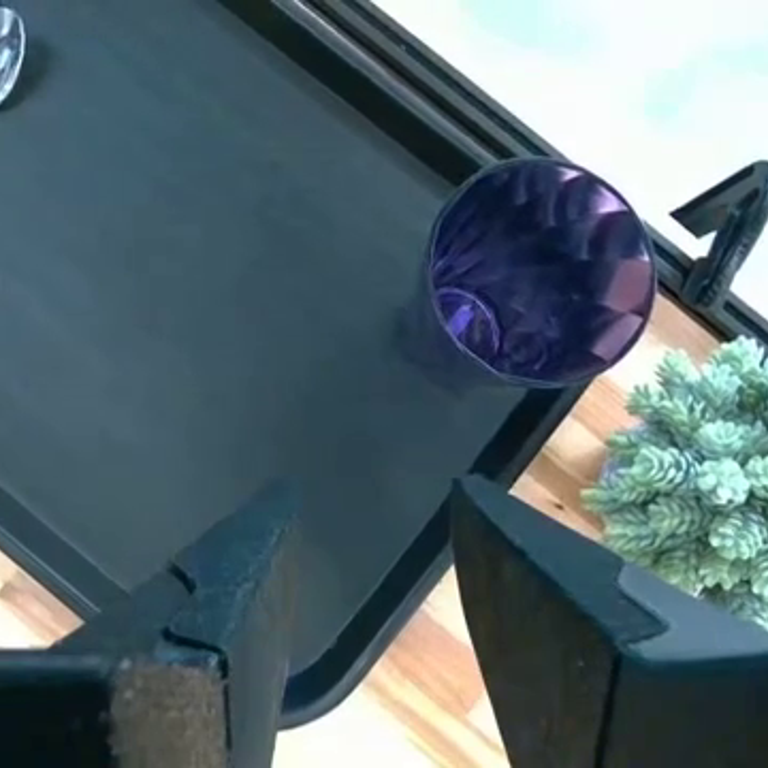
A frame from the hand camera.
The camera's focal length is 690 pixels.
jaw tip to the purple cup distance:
302 millimetres
